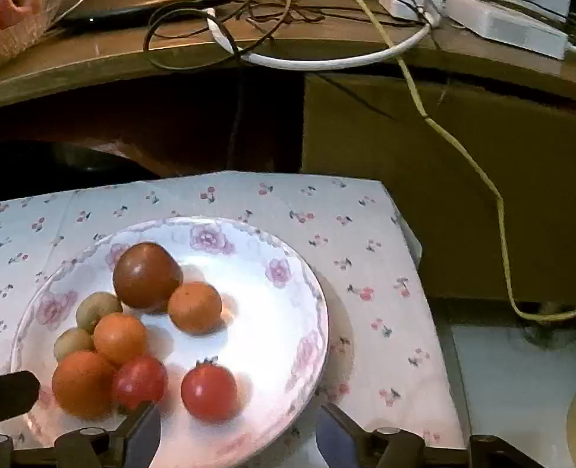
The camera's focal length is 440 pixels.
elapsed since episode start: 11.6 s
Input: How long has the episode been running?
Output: 11.6 s
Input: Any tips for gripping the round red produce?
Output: Grip gently, avoid squashing it
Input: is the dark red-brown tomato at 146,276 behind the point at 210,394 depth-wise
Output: Yes.
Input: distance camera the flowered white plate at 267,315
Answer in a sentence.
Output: The distance from the camera to the flowered white plate at 267,315 is 25 cm.
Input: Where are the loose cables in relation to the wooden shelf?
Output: They lie on top of the shelf, with some hanging down over its edge.
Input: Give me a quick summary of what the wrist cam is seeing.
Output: A plate of round red, orange and greenish produce sits on a floral-patterned surface, with a wooden shelf and loose cables behind it.
